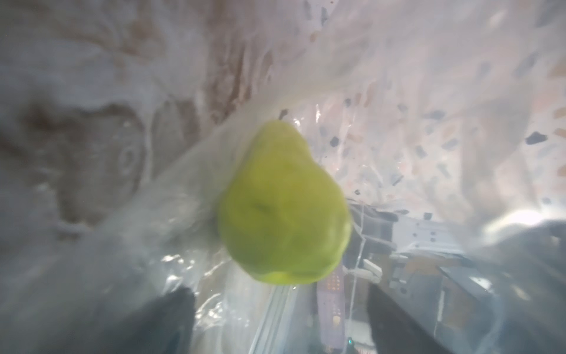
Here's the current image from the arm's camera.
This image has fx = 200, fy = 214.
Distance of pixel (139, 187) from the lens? around 2.7 in
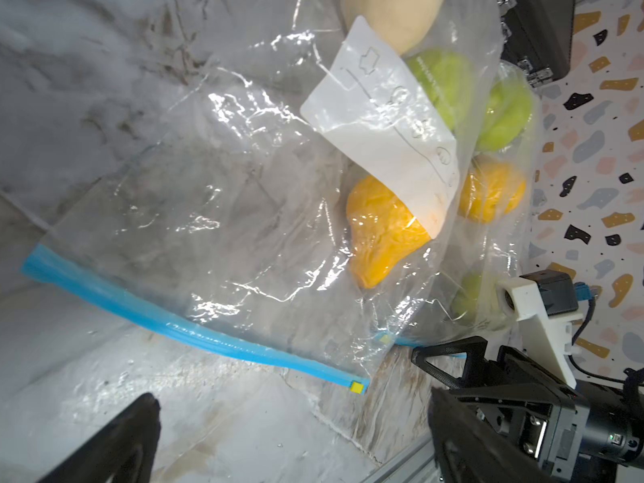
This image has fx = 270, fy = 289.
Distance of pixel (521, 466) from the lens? around 2.6 in
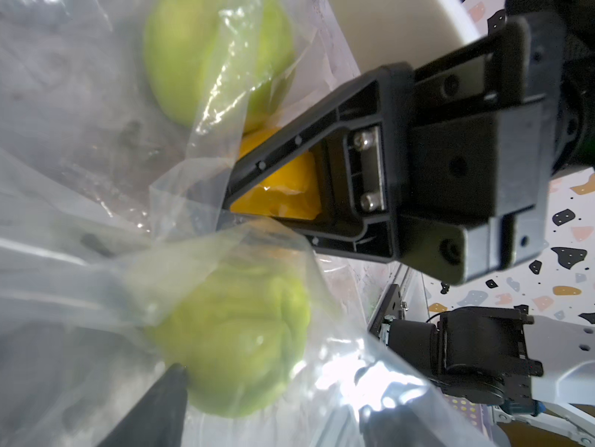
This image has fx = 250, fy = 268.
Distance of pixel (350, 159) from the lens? around 3.9 in
